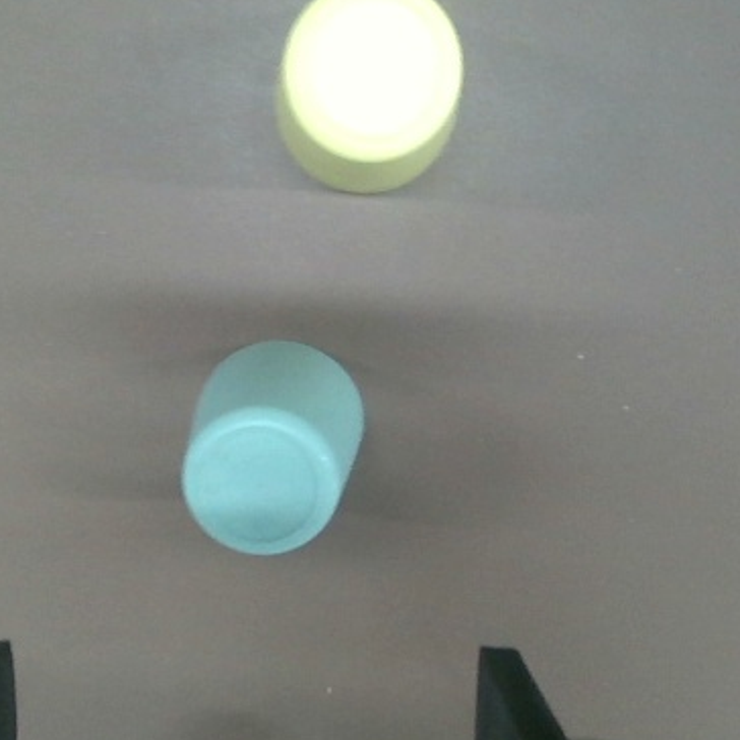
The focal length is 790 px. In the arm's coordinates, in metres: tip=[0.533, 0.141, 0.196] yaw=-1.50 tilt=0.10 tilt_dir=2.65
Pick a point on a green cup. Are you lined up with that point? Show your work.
Green cup: at (273, 448)
Spot straight below the gripper: (289, 482)
Gap right in the image ≈ -0.005 m
Gap up in the image ≈ 0.012 m
Image right, in the arm's axes = (cos(yaw), sin(yaw)) = (cos(-1.50), sin(-1.50)) = (0.071, -0.997)
Image up, in the arm's axes = (-sin(yaw), cos(yaw)) = (0.997, 0.071)
Move = gap right × image right + gap up × image up = -0.005 × (0.071, -0.997) + 0.012 × (0.997, 0.071) = (0.012, 0.006) m
Goal = tip + move = (0.533, 0.141) + (0.012, 0.006) = (0.545, 0.147) m
Length of the move = √(0.012² + 0.006²) = 0.013 m
Lined up (within 0.02 m)? 0.013 < 0.02, so yes
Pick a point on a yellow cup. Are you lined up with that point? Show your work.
Yellow cup: at (371, 84)
Spot straight below the gripper: (289, 482)
Gap right in the image ≈ 0.028 m
Gap up in the image ≈ 0.133 m
Image right, in the arm's axes = (cos(yaw), sin(yaw)) = (cos(-1.50), sin(-1.50)) = (0.071, -0.997)
Image up, in the arm's axes = (-sin(yaw), cos(yaw)) = (0.997, 0.071)
Move = gap right × image right + gap up × image up = 0.028 × (0.071, -0.997) + 0.133 × (0.997, 0.071) = (0.135, -0.018) m
Goal = tip + move = (0.533, 0.141) + (0.135, -0.018) = (0.668, 0.123) m
Length of the move = √(0.135² + (-0.018)²) = 0.136 m
Lined up (within 0.02 m)? 0.136 ≥ 0.02, so no
